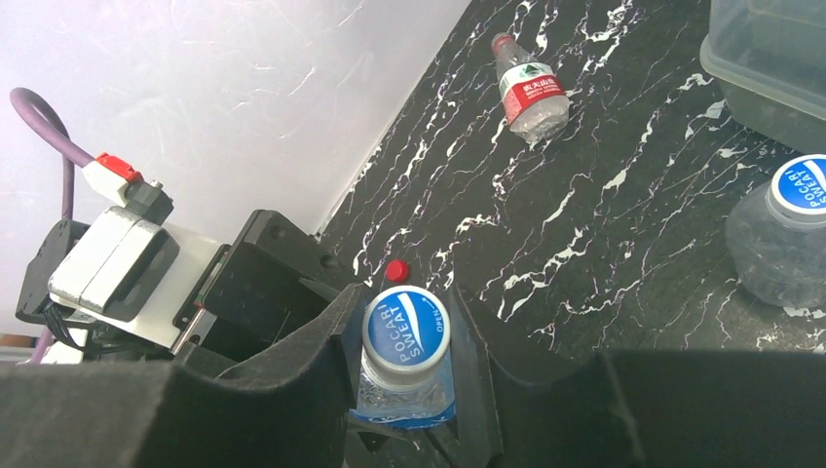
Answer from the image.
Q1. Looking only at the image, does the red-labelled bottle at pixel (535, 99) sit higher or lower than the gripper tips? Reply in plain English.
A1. The red-labelled bottle at pixel (535, 99) is higher in the image.

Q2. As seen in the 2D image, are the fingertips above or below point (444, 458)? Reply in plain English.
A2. In the 2D image, the fingertips are above point (444, 458).

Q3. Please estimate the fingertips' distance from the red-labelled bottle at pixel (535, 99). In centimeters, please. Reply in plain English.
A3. Right now, the red-labelled bottle at pixel (535, 99) is 41.8cm from the gripper tips.

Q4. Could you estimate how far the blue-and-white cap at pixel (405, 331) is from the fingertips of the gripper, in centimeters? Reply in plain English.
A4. The distance from the fingertips to the blue-and-white cap at pixel (405, 331) is 1.9cm.

